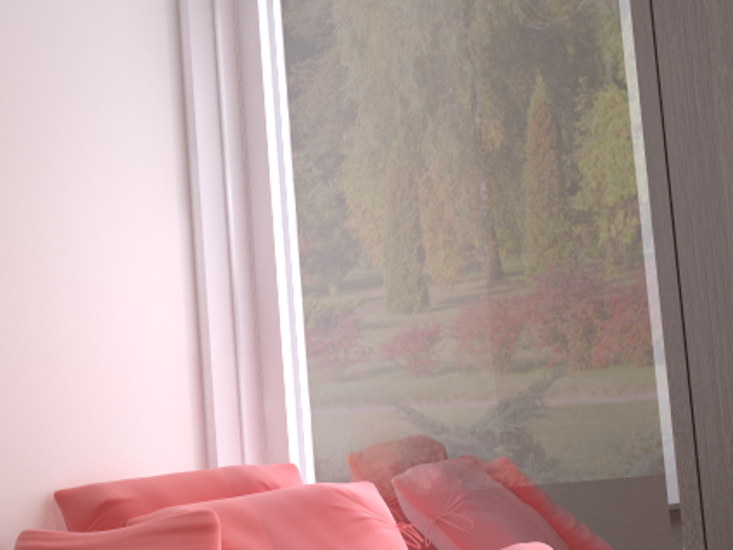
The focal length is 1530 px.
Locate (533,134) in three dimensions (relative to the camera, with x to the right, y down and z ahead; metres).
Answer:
(0.27, -0.23, 2.46)

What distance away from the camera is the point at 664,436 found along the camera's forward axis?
2.31m

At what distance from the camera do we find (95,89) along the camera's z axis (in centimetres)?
275

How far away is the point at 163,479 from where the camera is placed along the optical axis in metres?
2.65

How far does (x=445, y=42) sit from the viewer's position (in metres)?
2.59

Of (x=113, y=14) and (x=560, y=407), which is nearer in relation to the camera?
(x=560, y=407)

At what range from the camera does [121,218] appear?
2.77 metres

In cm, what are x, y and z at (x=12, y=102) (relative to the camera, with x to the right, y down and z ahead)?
(-60, -29, 262)

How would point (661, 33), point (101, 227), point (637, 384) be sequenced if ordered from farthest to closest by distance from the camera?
point (101, 227) → point (637, 384) → point (661, 33)

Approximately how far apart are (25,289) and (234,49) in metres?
0.63

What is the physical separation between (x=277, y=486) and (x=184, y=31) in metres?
0.87

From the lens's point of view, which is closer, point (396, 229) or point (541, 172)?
point (541, 172)

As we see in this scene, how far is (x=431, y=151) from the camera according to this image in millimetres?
2620

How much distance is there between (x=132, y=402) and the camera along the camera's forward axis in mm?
2748

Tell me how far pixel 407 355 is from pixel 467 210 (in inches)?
11.2

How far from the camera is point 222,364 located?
2862 millimetres

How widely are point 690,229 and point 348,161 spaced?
54.3 inches

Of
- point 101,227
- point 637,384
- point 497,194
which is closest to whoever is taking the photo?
point 637,384

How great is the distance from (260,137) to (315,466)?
2.03ft

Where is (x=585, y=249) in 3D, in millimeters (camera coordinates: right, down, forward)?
(344, -39, 2399)

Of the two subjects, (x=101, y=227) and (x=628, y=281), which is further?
(x=101, y=227)

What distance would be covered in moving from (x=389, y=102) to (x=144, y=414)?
70cm

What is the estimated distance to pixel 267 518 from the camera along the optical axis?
2.53m
